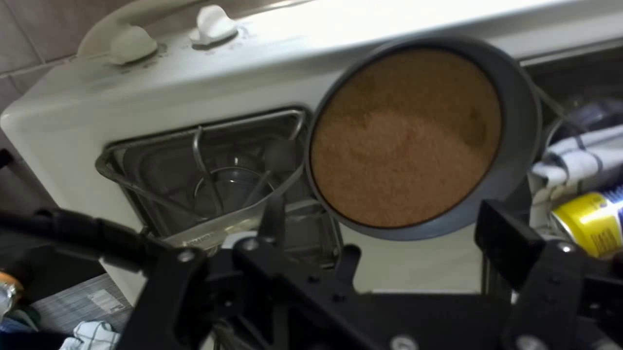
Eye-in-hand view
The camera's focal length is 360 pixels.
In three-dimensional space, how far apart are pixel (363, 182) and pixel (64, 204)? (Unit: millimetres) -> 323
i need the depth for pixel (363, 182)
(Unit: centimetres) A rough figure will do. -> 35
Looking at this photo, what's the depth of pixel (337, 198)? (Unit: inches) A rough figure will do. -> 14
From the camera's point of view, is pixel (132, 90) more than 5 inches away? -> yes
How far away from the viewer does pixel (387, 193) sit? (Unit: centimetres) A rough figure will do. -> 36
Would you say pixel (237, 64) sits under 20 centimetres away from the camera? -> no
